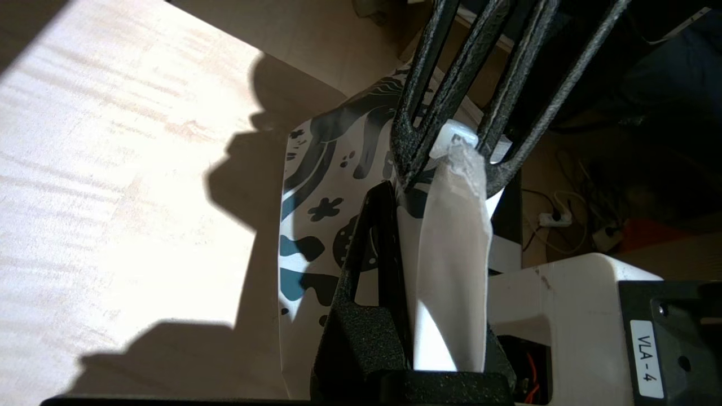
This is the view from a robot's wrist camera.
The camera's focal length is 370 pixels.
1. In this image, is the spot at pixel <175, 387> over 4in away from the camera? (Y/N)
Y
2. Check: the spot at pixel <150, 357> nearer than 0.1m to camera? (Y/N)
N
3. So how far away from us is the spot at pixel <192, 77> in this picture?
It's 236mm away.
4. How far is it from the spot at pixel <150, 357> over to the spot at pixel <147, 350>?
Somewhere around 4mm.
